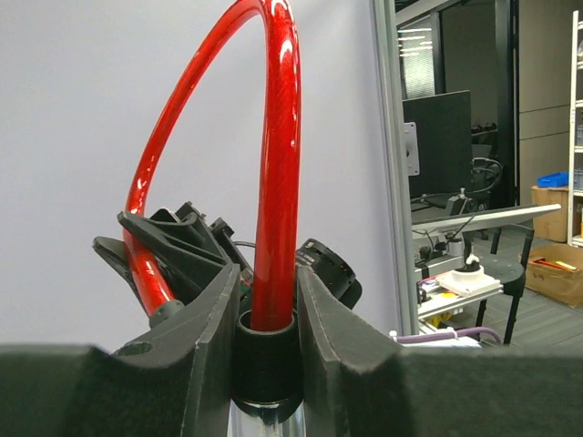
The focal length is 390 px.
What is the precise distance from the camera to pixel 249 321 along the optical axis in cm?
12.5

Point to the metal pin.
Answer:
(265, 422)

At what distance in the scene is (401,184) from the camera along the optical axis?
0.764m

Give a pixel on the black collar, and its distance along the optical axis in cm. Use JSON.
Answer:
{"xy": [265, 363], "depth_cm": 11.3}

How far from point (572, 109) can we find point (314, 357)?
213.56 inches

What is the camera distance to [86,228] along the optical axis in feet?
1.952

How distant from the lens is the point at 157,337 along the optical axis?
81 millimetres

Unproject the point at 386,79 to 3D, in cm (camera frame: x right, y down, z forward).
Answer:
(16.9, -24.7, 70.6)

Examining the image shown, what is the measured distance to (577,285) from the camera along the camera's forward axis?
3.020 m

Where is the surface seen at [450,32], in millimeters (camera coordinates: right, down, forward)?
(2140, -2514, 5364)

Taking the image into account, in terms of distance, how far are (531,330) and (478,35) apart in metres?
4.006

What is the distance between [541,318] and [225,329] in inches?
133.51

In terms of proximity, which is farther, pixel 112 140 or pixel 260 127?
pixel 260 127

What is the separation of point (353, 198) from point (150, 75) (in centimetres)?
41.3

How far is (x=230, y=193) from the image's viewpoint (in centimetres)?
66.7

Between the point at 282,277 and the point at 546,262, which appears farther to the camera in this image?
the point at 546,262

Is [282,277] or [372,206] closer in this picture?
[282,277]

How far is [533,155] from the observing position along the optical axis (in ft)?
16.787

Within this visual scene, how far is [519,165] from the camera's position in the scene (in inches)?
200.20
